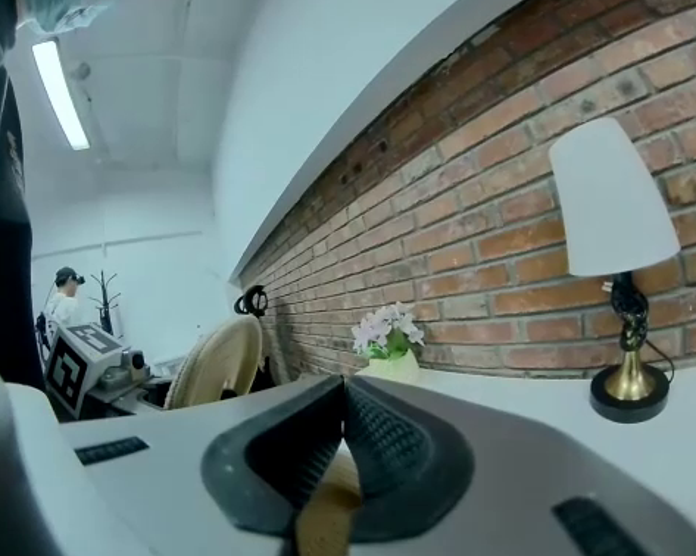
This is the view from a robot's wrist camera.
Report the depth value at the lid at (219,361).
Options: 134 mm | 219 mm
219 mm
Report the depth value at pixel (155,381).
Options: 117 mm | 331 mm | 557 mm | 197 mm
197 mm
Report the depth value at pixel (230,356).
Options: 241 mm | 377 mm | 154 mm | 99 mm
241 mm
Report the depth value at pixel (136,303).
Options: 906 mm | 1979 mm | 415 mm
1979 mm
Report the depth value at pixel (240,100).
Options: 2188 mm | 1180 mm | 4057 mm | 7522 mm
1180 mm
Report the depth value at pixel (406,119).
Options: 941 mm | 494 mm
494 mm
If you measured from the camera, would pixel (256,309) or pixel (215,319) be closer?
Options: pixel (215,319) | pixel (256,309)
pixel (256,309)
